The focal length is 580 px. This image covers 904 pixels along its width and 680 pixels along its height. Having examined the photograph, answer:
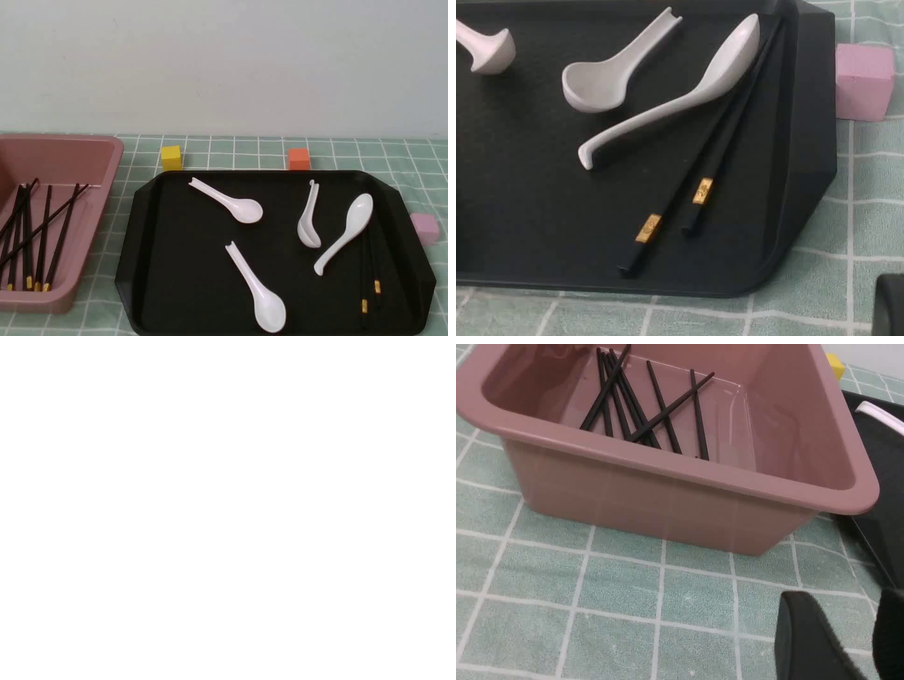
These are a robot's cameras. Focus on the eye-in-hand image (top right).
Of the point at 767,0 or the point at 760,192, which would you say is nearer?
the point at 760,192

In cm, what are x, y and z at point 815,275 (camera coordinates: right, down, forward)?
(6.7, 5.3, 27.9)

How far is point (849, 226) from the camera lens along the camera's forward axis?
300 mm

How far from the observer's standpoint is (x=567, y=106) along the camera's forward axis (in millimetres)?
414

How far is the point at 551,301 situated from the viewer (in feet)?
0.957

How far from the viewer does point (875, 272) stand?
0.275 metres

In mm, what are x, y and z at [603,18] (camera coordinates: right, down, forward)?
(-64, -128, 503)

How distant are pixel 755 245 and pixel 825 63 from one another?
0.134m

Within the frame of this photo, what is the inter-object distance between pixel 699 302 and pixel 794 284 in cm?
4.7

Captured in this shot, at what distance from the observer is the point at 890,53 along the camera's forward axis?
1.154 feet

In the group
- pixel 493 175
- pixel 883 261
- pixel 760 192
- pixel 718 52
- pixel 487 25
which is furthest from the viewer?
pixel 487 25

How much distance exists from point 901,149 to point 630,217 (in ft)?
0.541

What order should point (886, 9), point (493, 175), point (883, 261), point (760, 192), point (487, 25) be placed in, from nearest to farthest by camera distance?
point (883, 261) < point (760, 192) < point (493, 175) < point (886, 9) < point (487, 25)

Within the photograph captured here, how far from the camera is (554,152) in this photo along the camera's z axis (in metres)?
0.377

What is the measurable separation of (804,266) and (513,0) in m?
0.375

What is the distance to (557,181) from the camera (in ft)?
1.170

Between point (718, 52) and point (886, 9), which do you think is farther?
point (886, 9)

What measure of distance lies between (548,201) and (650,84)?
4.89 inches

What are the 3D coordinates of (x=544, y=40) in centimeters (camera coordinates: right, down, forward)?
(-11.0, -10.5, 48.9)

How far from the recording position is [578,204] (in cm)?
33.8

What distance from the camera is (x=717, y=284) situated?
0.915 feet

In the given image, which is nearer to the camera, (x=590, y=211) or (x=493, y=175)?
(x=590, y=211)

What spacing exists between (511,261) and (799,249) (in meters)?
0.152
